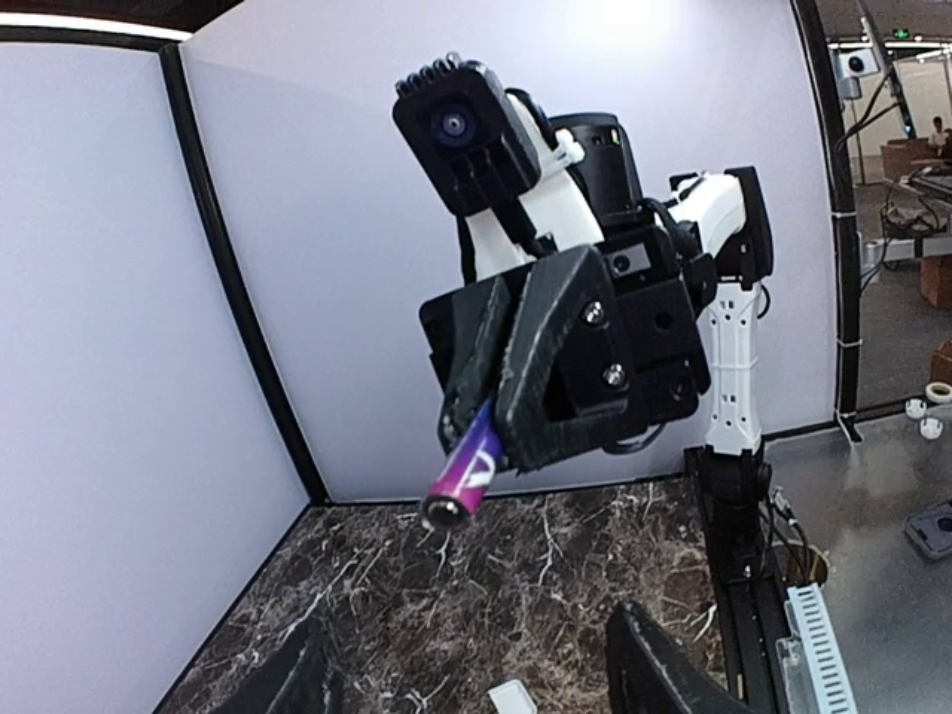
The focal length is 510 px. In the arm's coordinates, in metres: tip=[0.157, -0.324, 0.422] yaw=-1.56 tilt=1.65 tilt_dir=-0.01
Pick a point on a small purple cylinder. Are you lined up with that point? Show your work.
Small purple cylinder: at (454, 499)
Where the gripper would land if it went straight down: (476, 629)
Error right in the picture ≈ 0.004 m
Error up in the picture ≈ 0.002 m
Picture right, in the arm's axes = (cos(yaw), sin(yaw)) = (cos(-1.56), sin(-1.56)) = (0.011, -1.000)
Picture up, in the arm's axes = (-sin(yaw), cos(yaw)) = (1.000, 0.011)
Move = error right · picture right + error up · picture up = 0.004 · (0.011, -1.000) + 0.002 · (1.000, 0.011) = (0.002, -0.004) m
Target = tip + move = (0.157, -0.324) + (0.002, -0.004) = (0.159, -0.328) m
Length of the move = √(0.002² + (-0.004)²) = 0.004 m
Lined up (within 0.02 m)? 0.004 < 0.02, so yes
